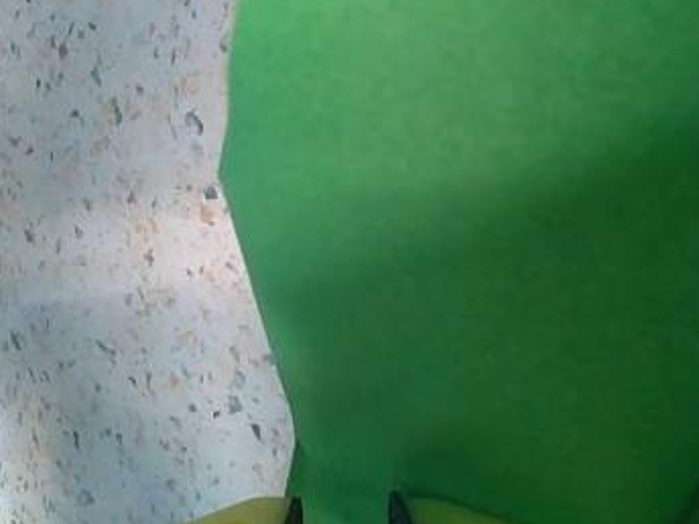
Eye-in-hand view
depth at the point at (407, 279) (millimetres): 86
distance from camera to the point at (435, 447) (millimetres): 89
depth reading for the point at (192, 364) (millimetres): 126
